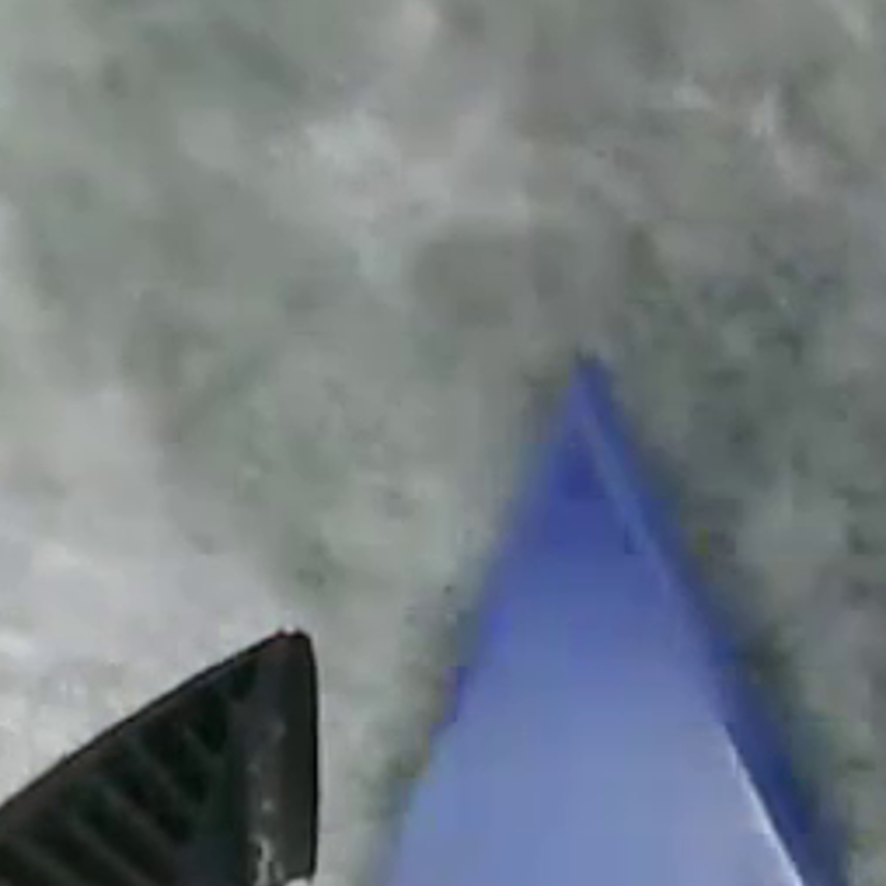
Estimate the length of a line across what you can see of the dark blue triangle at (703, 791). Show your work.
Real size ~ 3.6 cm
Opposite edges: (447, 703), (843, 840)
Size in pixels = sqrt((843 - 447)**2 + (840 - 703)**2) = 419 px
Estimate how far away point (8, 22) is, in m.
0.123
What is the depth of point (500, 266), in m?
0.121
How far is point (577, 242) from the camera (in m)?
0.119
